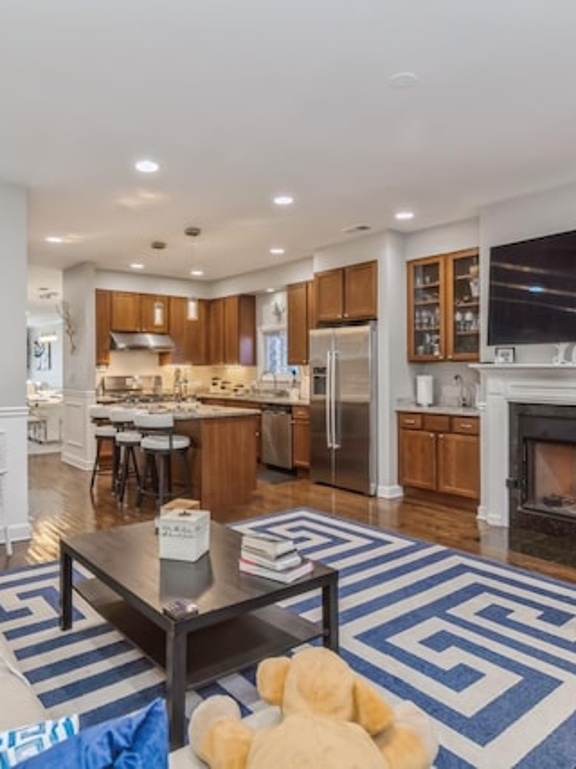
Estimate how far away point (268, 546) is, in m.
2.352
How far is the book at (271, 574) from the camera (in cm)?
231.8
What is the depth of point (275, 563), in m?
2.324
